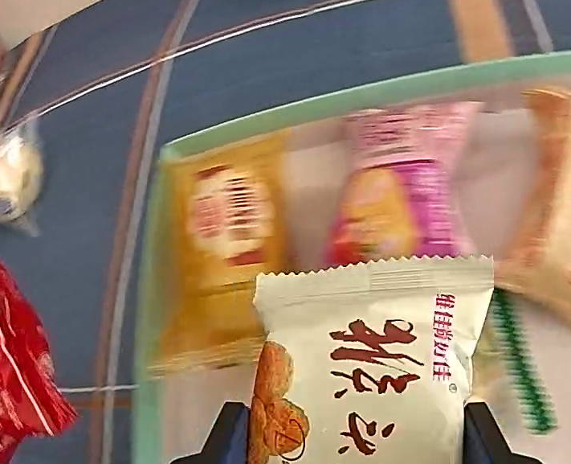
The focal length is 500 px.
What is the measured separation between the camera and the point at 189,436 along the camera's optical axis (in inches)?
7.99

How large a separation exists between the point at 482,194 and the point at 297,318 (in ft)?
0.401

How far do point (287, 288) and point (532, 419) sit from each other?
9.8 centimetres

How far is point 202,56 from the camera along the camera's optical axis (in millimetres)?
322

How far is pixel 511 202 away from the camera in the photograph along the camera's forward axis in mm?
195

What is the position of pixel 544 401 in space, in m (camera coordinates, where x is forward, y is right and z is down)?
(0.145, 0.088, 0.057)

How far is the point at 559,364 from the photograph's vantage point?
0.159 metres

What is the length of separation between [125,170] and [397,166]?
0.191m

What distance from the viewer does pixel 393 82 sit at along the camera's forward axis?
21.5cm

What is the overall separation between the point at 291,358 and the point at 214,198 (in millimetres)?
94

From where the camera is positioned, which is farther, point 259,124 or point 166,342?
point 259,124

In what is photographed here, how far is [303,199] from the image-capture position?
9.10 inches

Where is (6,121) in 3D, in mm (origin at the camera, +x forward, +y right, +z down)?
(417, -272, -112)

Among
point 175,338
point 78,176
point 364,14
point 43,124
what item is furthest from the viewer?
point 43,124

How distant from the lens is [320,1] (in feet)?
1.008

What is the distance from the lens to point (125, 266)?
0.267 meters

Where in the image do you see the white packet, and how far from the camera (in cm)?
[377, 379], 10.7 cm

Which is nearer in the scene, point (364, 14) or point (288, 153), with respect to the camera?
point (288, 153)
